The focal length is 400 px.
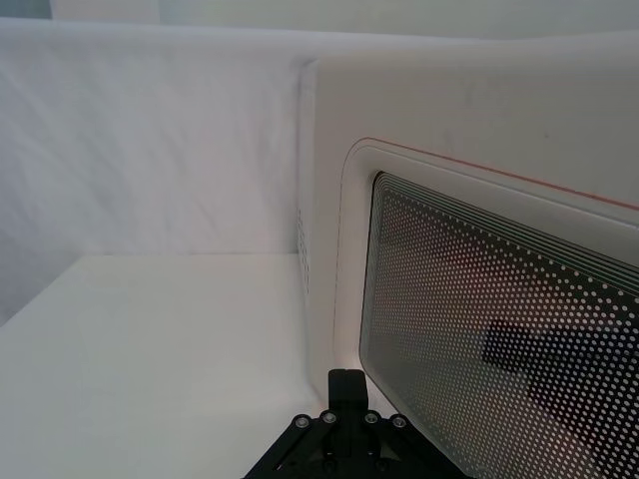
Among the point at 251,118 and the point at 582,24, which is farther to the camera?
the point at 582,24

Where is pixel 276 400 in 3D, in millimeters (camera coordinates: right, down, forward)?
(-36, 122, 299)

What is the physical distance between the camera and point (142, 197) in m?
0.521

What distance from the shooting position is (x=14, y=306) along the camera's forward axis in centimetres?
55.8

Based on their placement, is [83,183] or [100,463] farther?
[83,183]

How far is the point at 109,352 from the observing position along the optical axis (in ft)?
1.145

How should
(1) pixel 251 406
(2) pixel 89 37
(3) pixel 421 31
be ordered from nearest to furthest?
(1) pixel 251 406
(2) pixel 89 37
(3) pixel 421 31

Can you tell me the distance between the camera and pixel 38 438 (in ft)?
0.859

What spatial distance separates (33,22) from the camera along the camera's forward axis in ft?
1.428

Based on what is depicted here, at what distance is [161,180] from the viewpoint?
0.516m

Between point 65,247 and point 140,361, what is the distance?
293 mm

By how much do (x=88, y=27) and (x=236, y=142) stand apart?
0.661 ft

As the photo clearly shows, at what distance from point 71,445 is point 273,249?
0.348m

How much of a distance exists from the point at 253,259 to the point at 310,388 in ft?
0.878

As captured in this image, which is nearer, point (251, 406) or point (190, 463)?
point (190, 463)

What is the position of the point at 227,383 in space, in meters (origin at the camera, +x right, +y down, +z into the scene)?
(-0.077, 0.115, 0.315)

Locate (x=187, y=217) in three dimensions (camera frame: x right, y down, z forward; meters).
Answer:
(-0.185, -0.031, 0.539)

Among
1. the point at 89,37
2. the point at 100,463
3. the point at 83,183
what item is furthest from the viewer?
the point at 83,183

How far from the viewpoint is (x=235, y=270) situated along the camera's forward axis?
0.513 metres

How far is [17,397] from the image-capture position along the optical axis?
0.296 meters

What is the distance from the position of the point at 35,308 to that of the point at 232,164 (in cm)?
27.2

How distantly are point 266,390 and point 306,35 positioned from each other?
0.403 m

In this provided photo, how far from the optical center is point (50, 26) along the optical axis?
43.7 cm
